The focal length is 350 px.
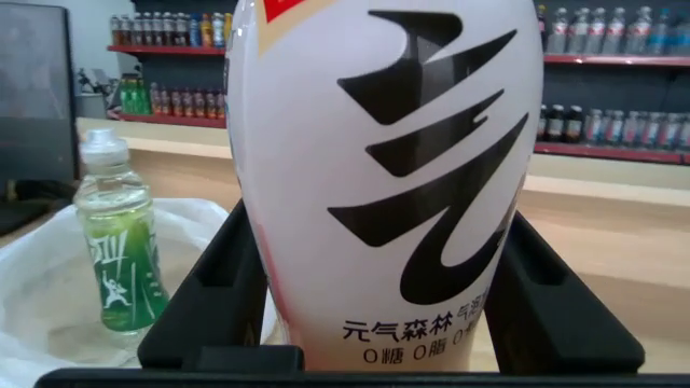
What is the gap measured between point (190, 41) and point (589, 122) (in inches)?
83.85

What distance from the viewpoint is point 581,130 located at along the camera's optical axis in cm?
171.7

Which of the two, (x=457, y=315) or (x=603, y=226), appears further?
(x=603, y=226)

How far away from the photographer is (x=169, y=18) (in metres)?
1.924

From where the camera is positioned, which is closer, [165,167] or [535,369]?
[535,369]

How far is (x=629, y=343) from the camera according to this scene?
66 mm

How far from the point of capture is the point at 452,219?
0.213 feet

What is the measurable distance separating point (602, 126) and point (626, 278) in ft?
4.819

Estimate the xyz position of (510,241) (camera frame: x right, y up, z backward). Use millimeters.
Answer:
(45, -13, -95)

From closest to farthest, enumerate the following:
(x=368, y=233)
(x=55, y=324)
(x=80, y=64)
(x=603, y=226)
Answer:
(x=368, y=233), (x=55, y=324), (x=603, y=226), (x=80, y=64)

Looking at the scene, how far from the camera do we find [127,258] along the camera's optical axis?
0.364 m

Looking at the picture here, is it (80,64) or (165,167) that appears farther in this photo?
(80,64)

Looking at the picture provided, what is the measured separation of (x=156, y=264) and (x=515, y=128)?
42.7 cm

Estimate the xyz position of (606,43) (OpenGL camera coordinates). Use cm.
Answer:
(120.0, 69.0, -159.6)

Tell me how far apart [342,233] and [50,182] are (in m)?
0.982

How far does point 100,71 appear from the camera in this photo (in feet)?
10.157

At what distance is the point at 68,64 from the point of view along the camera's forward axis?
585 mm

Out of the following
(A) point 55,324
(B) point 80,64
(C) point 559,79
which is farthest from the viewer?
(B) point 80,64

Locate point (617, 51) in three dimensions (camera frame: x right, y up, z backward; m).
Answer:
(1.257, 0.659, -1.606)

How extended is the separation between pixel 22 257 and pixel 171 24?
1.976 meters

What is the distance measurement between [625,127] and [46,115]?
83.27 inches

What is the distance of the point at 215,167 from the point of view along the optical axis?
2.246 feet

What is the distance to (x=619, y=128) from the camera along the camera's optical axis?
5.423 feet
